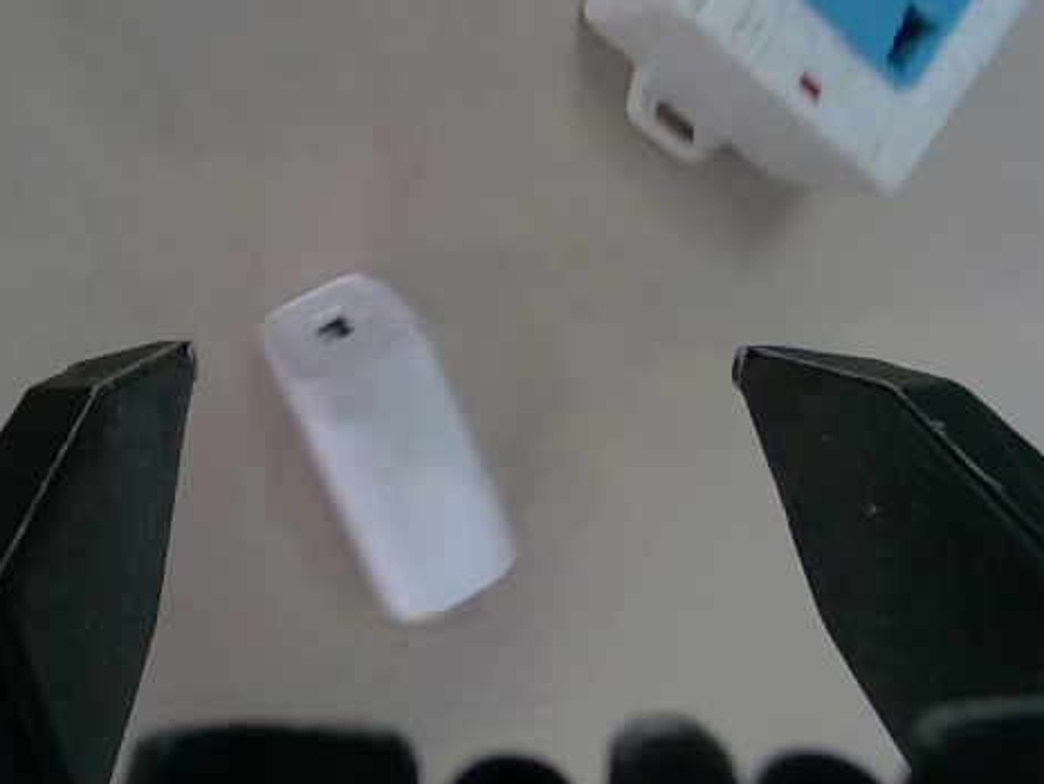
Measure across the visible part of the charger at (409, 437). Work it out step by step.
Real span: about 3.0 cm
Opposite edges: (320, 478), (461, 414)
Span in the image = sqrt((461 - 320)^2 + (478 - 414)^2) = 155 px
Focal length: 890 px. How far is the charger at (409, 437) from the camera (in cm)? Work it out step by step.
Depth = focal length * real span / span in the image = 890 * 3.0 / 155 = 17.2 cm
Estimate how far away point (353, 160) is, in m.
0.166
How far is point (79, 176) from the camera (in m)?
0.147
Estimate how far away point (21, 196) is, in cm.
14.4
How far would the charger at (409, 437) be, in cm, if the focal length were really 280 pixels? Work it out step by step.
Depth = focal length * real span / span in the image = 280 * 3.0 / 155 = 5.4 cm
